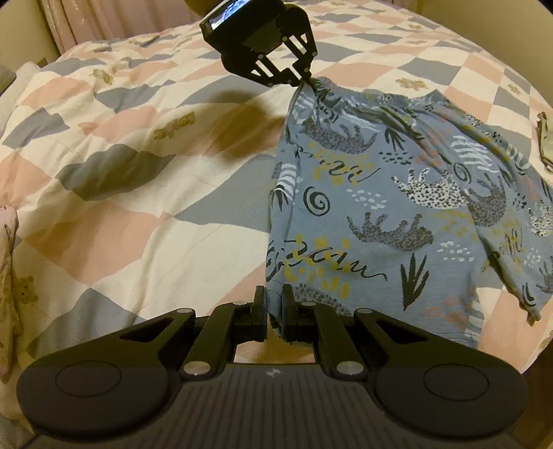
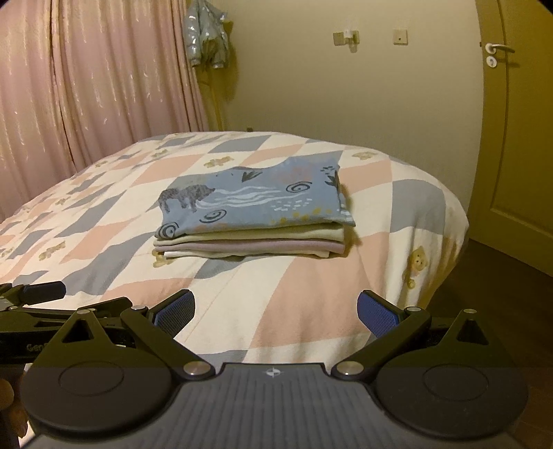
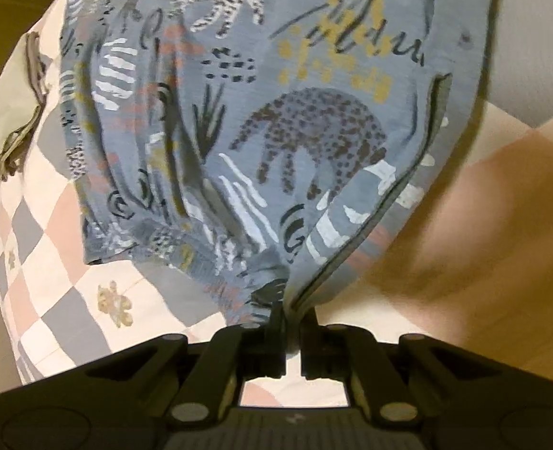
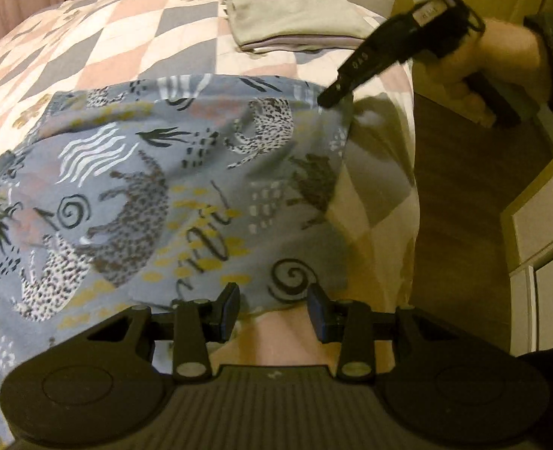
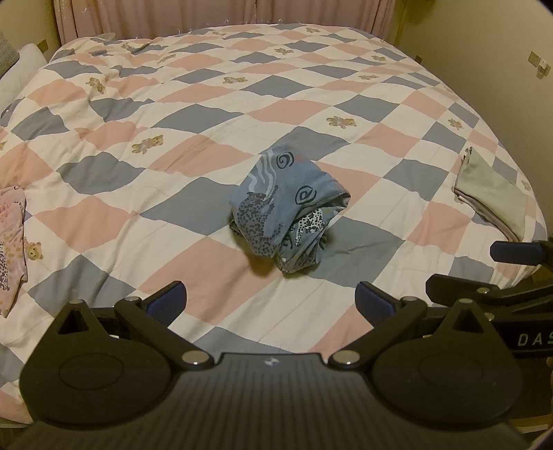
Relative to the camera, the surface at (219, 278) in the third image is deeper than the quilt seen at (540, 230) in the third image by 12.0 cm.
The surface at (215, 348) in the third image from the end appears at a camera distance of 8.8 cm.
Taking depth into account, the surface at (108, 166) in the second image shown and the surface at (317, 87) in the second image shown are 130.6 cm apart.
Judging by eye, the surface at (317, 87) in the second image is 143.9 cm from the camera.
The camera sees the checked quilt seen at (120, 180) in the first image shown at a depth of 32.4 cm.
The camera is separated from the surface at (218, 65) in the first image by 50.2 cm.
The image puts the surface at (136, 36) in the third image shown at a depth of 25.0 cm.
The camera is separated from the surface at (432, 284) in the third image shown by 13.9 cm.
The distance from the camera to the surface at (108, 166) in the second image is 98.1 cm.
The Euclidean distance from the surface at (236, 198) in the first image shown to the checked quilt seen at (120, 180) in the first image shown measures 19.5 cm.
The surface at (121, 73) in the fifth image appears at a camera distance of 70.3 cm.
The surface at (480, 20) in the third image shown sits 10.3 cm from the camera.
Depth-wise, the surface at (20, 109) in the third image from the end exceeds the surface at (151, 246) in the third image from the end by 16.2 cm.
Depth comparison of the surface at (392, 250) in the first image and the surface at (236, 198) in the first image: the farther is the surface at (236, 198) in the first image.
